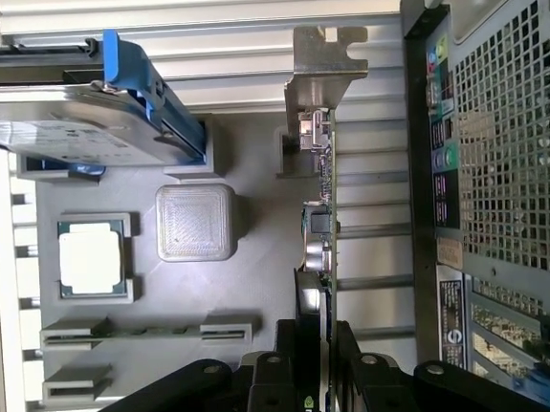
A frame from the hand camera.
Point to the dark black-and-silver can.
Not in the image
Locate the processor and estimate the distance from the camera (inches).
column 89, row 255, 10.5 in
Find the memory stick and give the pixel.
column 132, row 332
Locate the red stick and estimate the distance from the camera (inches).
Not in view
